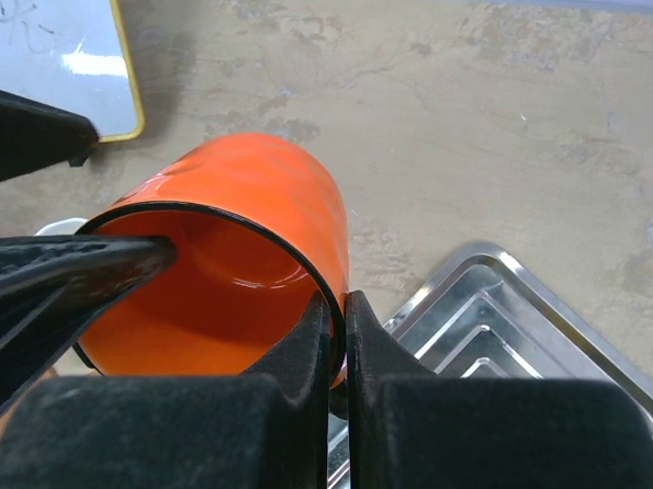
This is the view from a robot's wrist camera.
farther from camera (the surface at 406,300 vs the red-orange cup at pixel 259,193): the surface at 406,300
